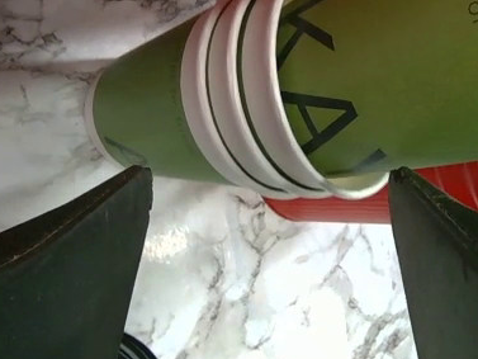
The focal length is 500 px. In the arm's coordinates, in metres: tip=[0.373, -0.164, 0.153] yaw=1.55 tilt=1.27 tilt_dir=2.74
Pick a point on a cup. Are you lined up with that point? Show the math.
Cup: at (465, 42)
Spot straight below the gripper: (59, 197)
Offset right in the image ≈ 0.001 m
Offset up in the image ≈ 0.029 m
Image right, in the arm's axes = (cos(yaw), sin(yaw)) = (cos(1.55), sin(1.55)) = (0.021, 1.000)
Image up, in the arm's axes = (-sin(yaw), cos(yaw)) = (-1.000, 0.021)
Move = offset right × image right + offset up × image up = 0.001 × (0.021, 1.000) + 0.029 × (-1.000, 0.021) = (-0.029, 0.002) m
New position = tip + move = (0.373, -0.164) + (-0.029, 0.002) = (0.344, -0.162) m
Length of the move = √((-0.029)² + 0.002²) = 0.029 m
Lined up (within 0.02 m)? 0.029 ≥ 0.02, so no
